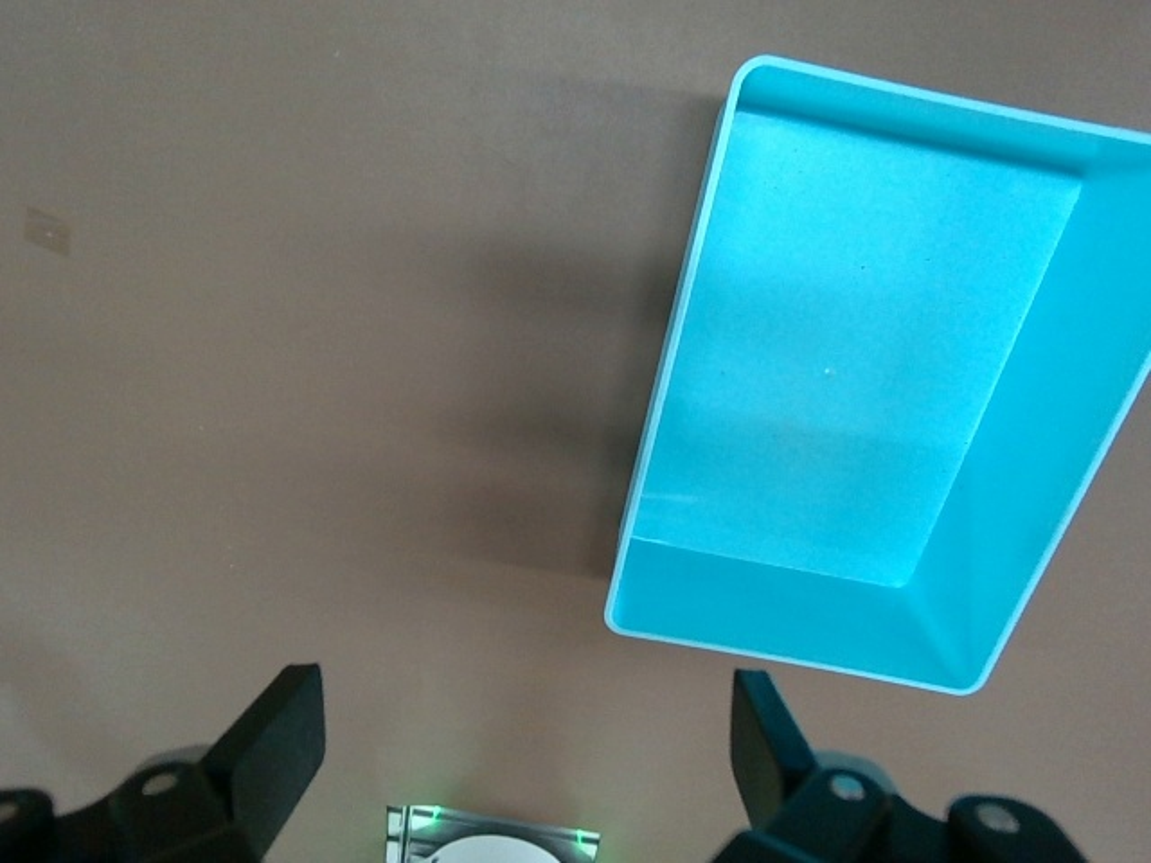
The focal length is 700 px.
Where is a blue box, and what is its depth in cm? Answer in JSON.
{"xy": [909, 342], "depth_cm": 45.5}
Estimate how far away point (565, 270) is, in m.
0.448
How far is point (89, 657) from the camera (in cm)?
58.6
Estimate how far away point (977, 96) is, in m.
0.400
